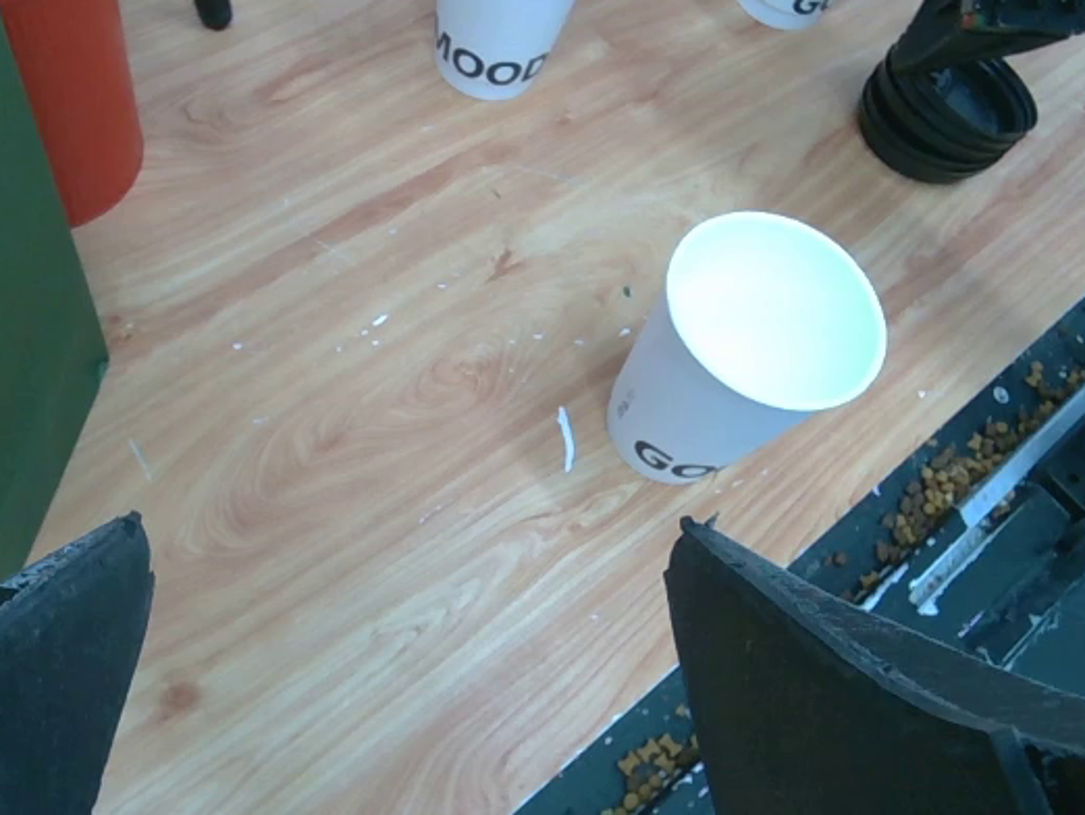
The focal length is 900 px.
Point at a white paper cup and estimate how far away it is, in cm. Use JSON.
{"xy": [759, 350], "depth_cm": 34.3}
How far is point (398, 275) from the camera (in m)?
0.455
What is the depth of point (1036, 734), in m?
0.068
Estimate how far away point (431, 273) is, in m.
0.459
